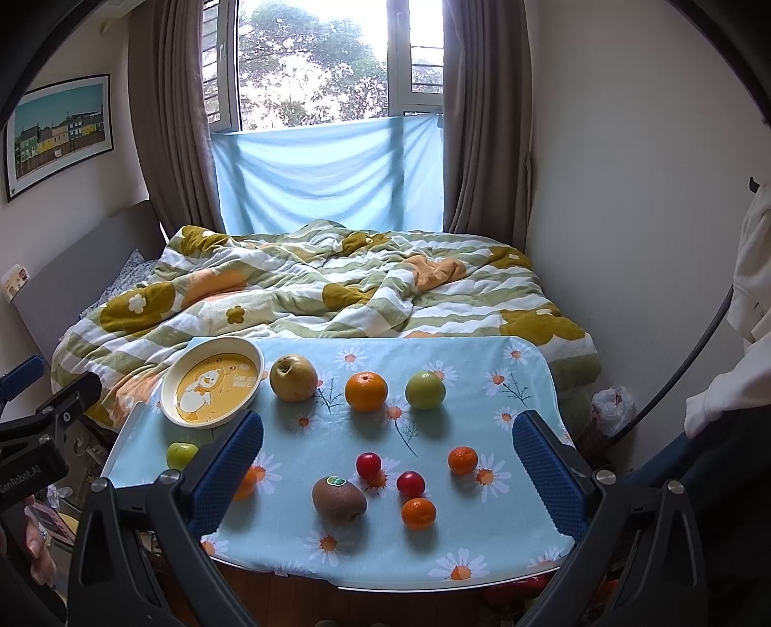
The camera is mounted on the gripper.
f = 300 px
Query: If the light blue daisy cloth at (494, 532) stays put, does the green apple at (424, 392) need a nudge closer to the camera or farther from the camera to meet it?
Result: closer
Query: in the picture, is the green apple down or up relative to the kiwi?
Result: up
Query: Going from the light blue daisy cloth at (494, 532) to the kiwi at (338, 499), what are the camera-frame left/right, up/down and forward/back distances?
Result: left by 17.2cm; up by 5.3cm; forward by 0.8cm
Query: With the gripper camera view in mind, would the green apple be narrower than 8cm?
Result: yes
